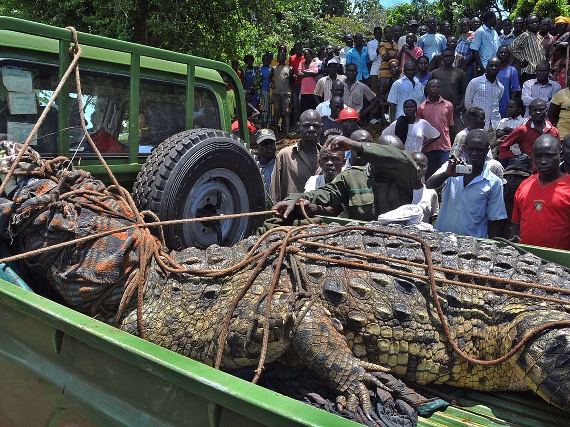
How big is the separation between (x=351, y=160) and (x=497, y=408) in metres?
3.55

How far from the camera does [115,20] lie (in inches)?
389

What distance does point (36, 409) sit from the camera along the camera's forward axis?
2338mm

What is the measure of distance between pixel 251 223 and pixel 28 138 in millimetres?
1815

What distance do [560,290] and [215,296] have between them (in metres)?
1.72

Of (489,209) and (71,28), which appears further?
(489,209)

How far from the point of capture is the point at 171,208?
11.1ft

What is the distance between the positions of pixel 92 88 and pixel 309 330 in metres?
2.27

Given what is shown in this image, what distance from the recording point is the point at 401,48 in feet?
32.3

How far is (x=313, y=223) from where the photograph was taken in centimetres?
352

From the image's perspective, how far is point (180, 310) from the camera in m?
2.80

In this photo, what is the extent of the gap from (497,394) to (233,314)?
55.9 inches

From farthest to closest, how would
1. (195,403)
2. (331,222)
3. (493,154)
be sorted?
(493,154)
(331,222)
(195,403)

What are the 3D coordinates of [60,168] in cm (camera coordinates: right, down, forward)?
(-134, -27, 307)

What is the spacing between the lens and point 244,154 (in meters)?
3.93

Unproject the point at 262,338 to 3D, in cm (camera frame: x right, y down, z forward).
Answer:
(-11, 63, 260)

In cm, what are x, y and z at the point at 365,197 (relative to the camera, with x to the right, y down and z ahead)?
(66, -14, 426)

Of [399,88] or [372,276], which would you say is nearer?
[372,276]

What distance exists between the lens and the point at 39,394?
231cm

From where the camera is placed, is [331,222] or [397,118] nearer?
[331,222]

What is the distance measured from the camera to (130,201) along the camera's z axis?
308 cm

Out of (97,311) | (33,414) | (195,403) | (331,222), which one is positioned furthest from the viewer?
(331,222)

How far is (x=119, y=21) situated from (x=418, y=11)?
42.1 feet
